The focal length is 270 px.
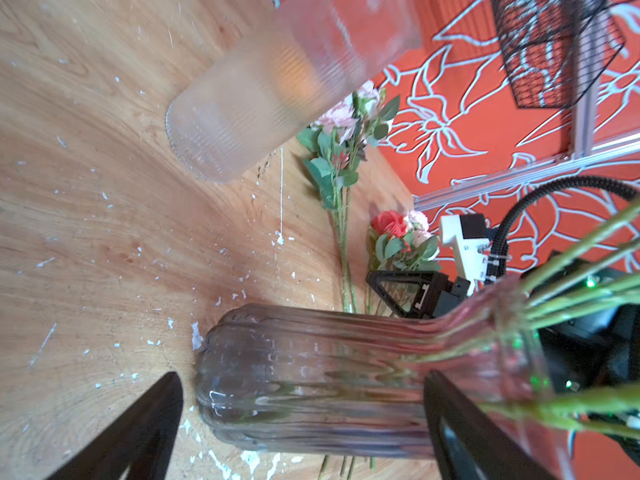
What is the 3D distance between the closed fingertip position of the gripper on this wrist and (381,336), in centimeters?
7.1

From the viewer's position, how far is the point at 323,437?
15.4 centimetres

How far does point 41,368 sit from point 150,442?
0.407 ft

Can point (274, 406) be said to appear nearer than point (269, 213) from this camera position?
Yes

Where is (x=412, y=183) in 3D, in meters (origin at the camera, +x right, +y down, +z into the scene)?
(0.279, -0.164, 0.841)

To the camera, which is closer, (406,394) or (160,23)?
(406,394)

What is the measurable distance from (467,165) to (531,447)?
0.803 meters

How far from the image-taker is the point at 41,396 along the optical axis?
0.139 m

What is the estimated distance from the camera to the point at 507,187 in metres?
0.787

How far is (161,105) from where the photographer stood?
0.229m

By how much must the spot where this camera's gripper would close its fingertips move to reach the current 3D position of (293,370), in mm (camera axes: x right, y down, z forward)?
(-9, 27, 72)

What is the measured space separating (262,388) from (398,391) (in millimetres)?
87

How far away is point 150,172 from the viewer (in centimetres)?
21.0

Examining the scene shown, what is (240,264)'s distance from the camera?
0.268 metres

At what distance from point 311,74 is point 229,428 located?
0.230 m

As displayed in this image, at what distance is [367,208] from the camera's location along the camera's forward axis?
55.4 cm

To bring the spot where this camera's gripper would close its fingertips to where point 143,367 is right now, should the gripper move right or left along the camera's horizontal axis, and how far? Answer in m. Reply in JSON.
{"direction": "left", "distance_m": 0.116}

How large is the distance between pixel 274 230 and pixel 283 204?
0.039 m

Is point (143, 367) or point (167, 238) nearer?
point (143, 367)

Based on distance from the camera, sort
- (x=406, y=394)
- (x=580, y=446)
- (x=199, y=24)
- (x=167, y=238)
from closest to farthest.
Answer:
1. (x=406, y=394)
2. (x=167, y=238)
3. (x=199, y=24)
4. (x=580, y=446)

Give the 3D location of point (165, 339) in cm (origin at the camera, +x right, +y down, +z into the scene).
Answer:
(-11.7, 7.0, 19.7)

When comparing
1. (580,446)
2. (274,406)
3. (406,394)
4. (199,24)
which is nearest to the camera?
(406,394)

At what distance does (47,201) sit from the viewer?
6.09 inches

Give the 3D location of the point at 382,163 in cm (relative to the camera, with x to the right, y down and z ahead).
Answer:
(15.5, -18.2, 68.9)

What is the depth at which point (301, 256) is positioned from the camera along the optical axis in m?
0.350

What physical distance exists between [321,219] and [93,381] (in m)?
0.305

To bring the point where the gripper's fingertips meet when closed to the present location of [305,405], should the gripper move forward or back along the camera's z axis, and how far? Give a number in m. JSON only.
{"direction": "forward", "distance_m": 0.062}
